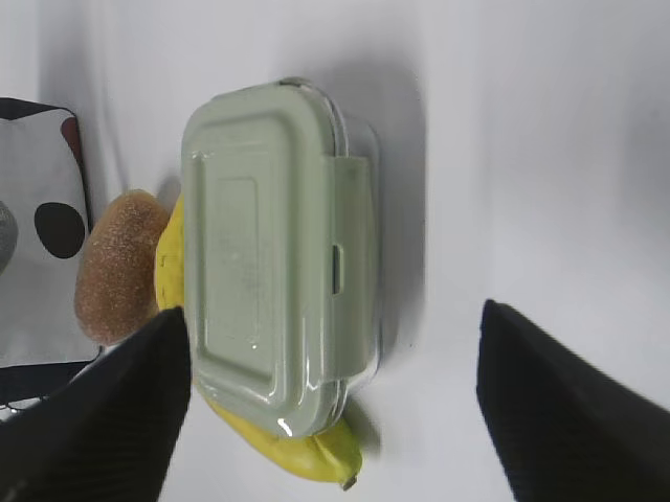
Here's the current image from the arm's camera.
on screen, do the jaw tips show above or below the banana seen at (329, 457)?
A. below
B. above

B.

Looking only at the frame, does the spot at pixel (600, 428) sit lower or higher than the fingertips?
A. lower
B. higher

A.

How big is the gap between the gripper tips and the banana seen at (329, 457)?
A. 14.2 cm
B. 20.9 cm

A.

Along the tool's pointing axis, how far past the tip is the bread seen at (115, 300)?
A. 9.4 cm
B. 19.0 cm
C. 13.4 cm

B.

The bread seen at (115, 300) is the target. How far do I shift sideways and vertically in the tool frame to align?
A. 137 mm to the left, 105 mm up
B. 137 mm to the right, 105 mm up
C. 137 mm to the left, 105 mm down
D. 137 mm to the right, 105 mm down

C.

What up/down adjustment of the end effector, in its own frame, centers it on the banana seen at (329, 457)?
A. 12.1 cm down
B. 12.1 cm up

A.

